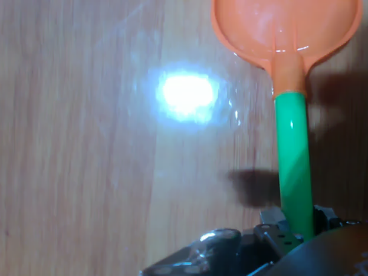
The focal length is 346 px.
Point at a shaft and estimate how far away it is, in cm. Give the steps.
Location: (294, 156)
Edge pixels: (279, 167), (309, 165)
Span in the image = sqrt((309 - 279)**2 + (167 - 165)**2) = 30 px
Physical span ~ 1.6 cm
Depth = focal length * physical span / span in the image = 346 * 1.6 / 30 = 18.5 cm
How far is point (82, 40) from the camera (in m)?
0.27
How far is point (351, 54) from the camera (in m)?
0.26
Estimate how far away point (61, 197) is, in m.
0.29
